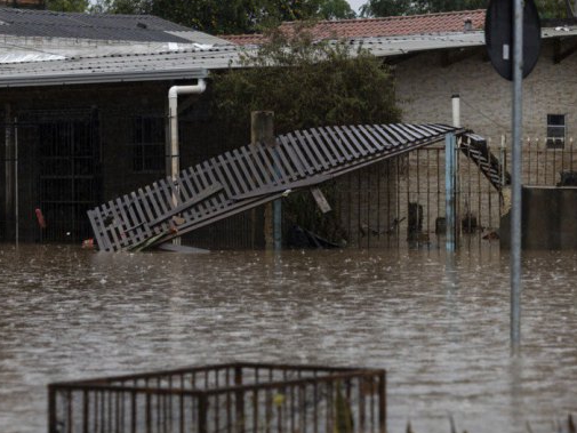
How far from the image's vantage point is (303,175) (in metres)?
25.8

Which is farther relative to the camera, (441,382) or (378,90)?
(378,90)

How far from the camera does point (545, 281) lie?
61.4 feet

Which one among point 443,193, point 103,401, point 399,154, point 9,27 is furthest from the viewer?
point 9,27

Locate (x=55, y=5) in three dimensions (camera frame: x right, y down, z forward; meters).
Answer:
(-10.51, -9.53, 76.06)

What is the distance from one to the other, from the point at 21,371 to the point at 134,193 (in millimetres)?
17056

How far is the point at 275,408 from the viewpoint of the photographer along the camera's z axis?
8.18m

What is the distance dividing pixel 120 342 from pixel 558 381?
150 inches

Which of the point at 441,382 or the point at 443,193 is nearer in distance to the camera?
the point at 441,382

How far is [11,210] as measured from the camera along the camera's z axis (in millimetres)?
32693

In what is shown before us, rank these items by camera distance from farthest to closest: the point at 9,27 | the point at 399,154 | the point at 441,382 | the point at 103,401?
the point at 9,27 → the point at 399,154 → the point at 441,382 → the point at 103,401

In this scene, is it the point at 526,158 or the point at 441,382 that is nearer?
the point at 441,382

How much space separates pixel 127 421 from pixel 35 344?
13.5 ft

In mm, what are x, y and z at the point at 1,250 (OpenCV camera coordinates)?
(-4869, 582, 28702)

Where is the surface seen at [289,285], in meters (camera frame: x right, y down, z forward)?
(0.01, 0.76, 18.62)

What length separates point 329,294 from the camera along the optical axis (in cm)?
1711

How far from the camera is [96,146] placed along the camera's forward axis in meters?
32.6

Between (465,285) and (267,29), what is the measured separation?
42.9 feet

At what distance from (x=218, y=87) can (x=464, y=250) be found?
5.41 m

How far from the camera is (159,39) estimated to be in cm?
4637

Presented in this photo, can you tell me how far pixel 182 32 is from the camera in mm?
48789

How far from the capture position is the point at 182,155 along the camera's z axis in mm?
31201

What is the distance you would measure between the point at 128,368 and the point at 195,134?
20536 millimetres
